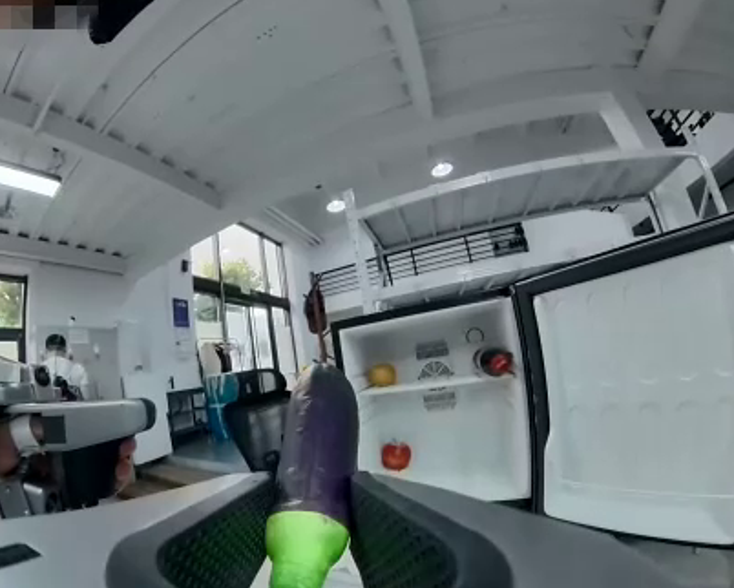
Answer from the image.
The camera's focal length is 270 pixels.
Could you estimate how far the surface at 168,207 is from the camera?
231 cm.
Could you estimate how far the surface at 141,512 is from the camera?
5 cm.
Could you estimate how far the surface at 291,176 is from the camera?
219 cm.
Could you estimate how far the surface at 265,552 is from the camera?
8 cm.
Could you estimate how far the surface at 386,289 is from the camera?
136 cm.
